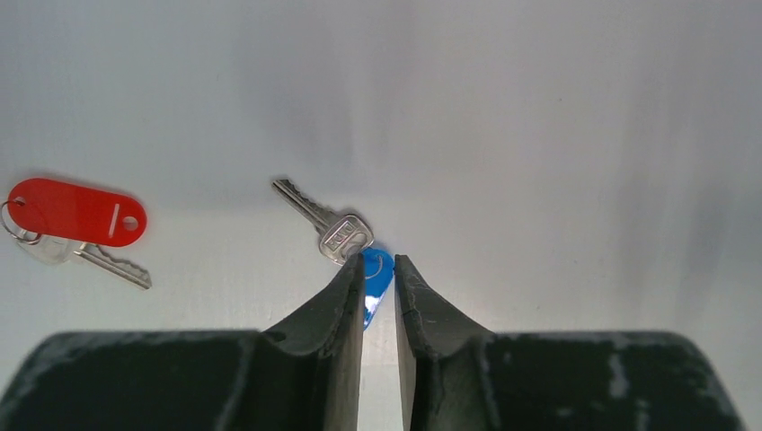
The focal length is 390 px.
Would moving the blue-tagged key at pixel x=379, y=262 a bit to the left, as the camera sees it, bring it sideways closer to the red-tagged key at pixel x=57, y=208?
Yes.
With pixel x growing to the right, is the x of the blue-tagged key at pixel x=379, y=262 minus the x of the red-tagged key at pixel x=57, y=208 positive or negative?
Positive.
